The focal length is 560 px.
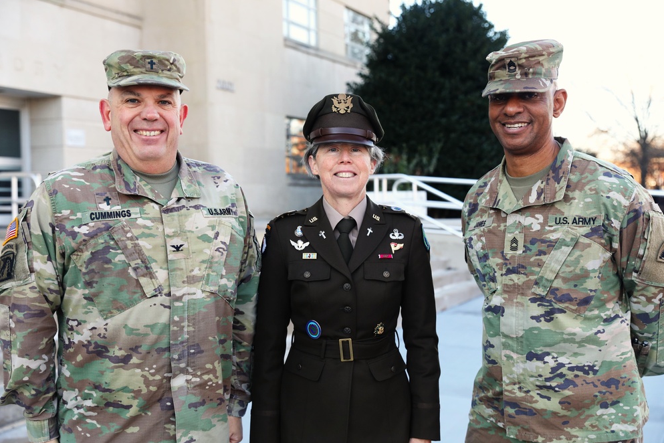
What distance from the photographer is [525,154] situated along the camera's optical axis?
2.41 metres

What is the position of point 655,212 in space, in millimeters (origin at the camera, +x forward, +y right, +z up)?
(2213, 1270, 35)

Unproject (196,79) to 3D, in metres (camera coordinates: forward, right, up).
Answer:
(10.25, -2.47, 2.58)

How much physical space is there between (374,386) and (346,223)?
0.70 meters

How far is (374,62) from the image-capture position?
1234cm

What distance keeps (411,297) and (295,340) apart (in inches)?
21.2

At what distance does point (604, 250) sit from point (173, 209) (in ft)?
5.68

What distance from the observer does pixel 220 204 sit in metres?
2.40

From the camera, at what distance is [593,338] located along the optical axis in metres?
2.23

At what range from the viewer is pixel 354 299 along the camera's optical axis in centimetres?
234

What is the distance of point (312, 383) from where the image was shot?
234cm

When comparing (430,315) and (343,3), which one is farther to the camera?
(343,3)

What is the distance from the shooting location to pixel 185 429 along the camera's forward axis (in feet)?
7.08

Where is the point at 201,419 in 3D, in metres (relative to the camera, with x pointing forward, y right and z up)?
(2.20, -0.51, -0.78)

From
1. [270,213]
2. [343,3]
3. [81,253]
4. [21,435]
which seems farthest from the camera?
[343,3]

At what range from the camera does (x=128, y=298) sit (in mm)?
2139

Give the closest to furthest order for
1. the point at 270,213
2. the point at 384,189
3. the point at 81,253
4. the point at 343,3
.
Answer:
1. the point at 81,253
2. the point at 384,189
3. the point at 270,213
4. the point at 343,3

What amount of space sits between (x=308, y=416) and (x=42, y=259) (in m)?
1.21

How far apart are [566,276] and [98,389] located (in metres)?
1.86

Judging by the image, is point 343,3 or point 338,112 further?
point 343,3

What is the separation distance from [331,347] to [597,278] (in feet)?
3.63

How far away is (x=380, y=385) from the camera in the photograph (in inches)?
92.1

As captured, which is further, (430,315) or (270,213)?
(270,213)
